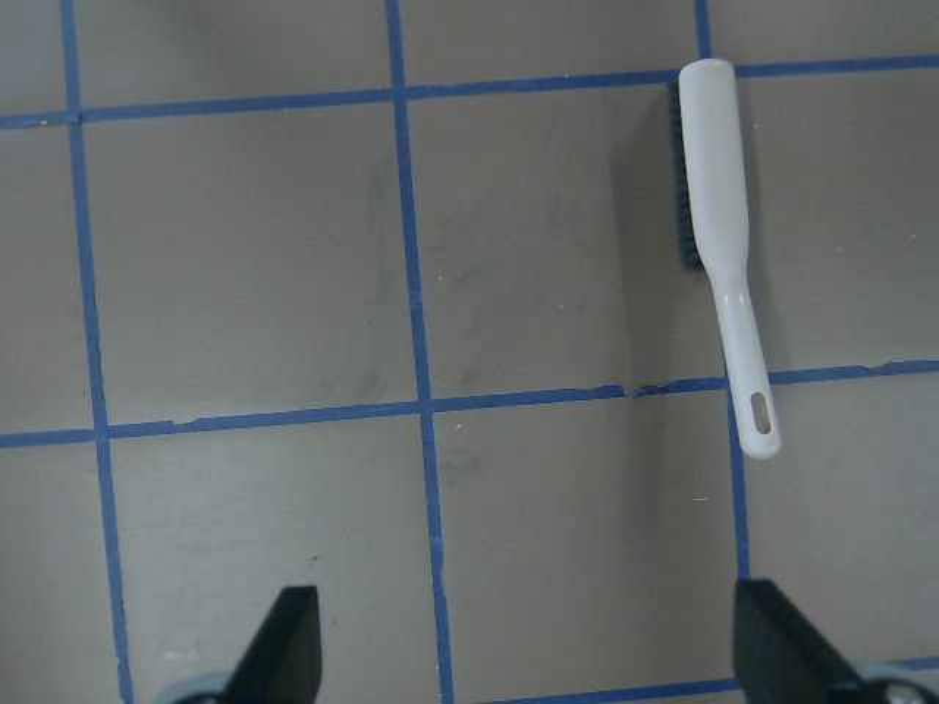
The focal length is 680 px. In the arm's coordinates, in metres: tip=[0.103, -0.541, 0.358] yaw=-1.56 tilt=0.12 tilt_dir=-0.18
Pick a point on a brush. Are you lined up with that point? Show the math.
Brush: pixel (712, 204)
Spot straight below the gripper: (479, 441)
Gap right in the picture ≈ 0.161 m
Gap up in the picture ≈ 0.167 m
Picture right, in the arm's axes = (cos(yaw), sin(yaw)) = (cos(-1.56), sin(-1.56)) = (0.011, -1.000)
Picture up, in the arm's axes = (-sin(yaw), cos(yaw)) = (1.000, 0.011)
Move = gap right · picture right + gap up · picture up = 0.161 · (0.011, -1.000) + 0.167 · (1.000, 0.011) = (0.169, -0.159) m
New position = tip + move = (0.103, -0.541) + (0.169, -0.159) = (0.272, -0.700) m
Length of the move = √(0.169² + (-0.159)²) = 0.232 m
Lined up (within 0.02 m)? 0.232 ≥ 0.02, so no
